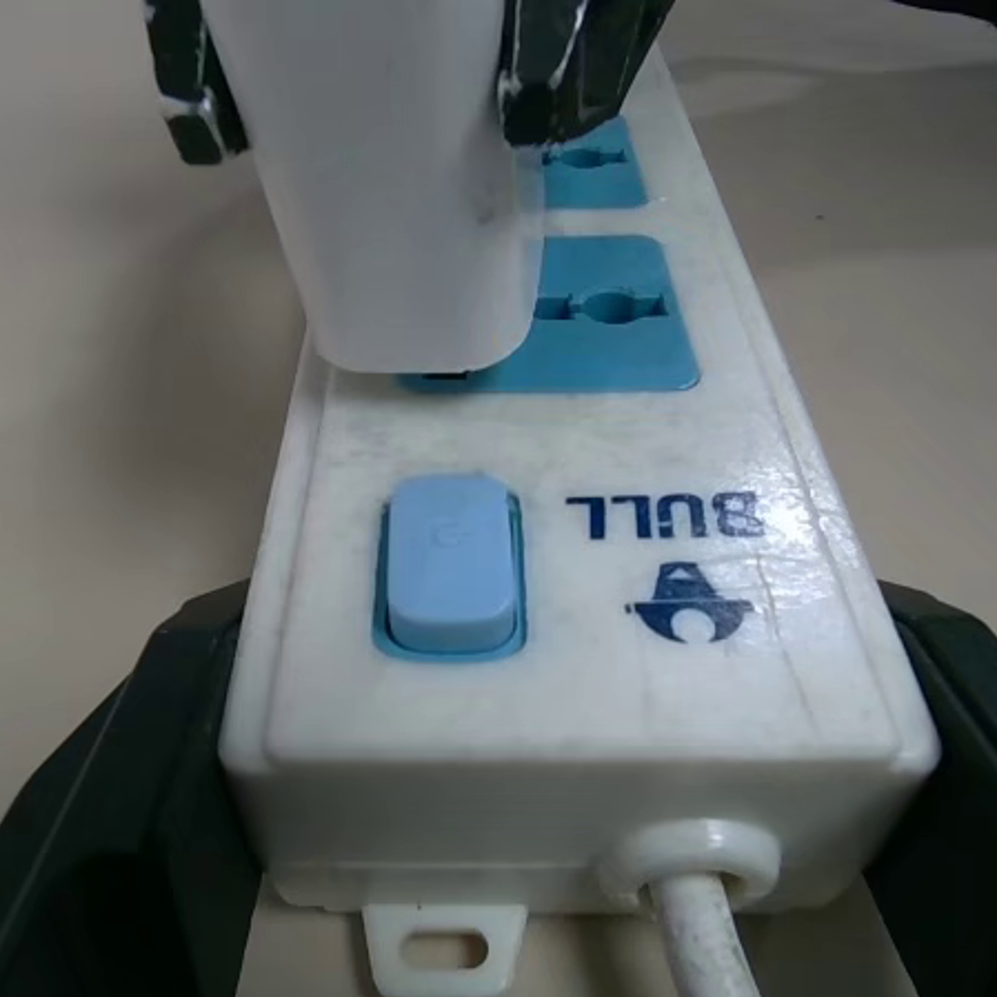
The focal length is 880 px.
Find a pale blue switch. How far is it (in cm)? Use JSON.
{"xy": [449, 576], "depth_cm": 7.5}
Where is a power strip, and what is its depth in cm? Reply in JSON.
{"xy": [707, 709], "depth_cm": 6.9}
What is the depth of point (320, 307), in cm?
8.6
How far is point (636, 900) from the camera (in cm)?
8.1
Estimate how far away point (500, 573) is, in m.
0.075
